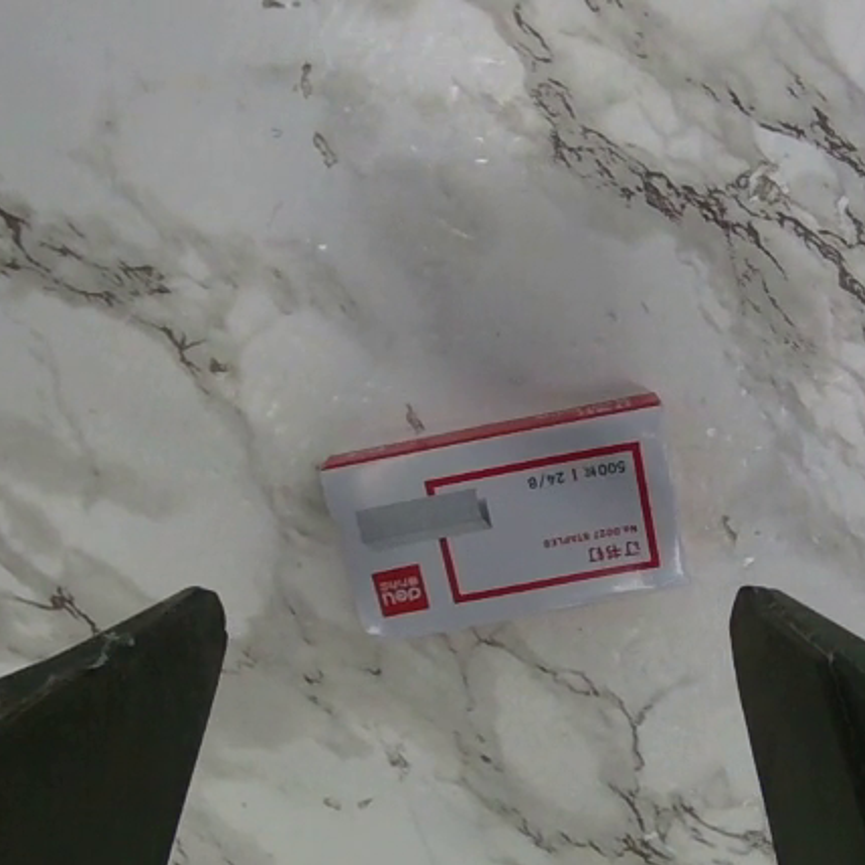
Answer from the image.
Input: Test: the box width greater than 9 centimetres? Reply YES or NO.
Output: NO.
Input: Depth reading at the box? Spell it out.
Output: Eighteen centimetres.
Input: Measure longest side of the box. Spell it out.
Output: Seven centimetres.
